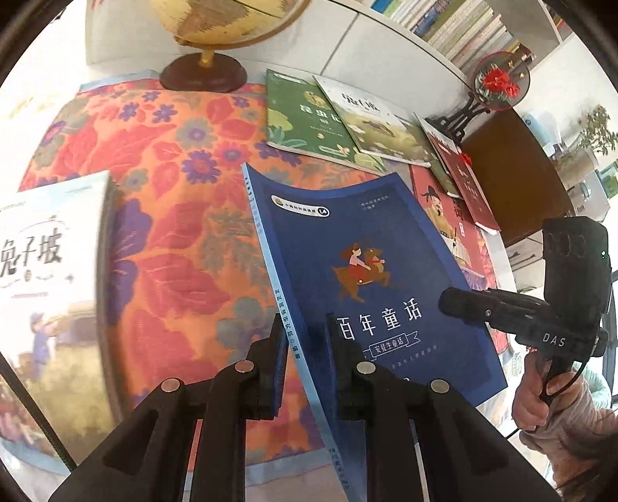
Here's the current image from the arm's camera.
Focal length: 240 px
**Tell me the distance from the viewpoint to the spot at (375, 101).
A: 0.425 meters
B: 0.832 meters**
A

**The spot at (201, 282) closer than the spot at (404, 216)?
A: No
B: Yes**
B

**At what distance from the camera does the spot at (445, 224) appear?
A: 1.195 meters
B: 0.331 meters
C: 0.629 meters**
B

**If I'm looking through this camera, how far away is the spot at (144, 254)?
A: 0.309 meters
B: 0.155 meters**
B

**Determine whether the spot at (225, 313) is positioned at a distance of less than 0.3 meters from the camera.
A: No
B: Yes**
B

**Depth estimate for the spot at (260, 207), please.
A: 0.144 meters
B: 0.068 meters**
A

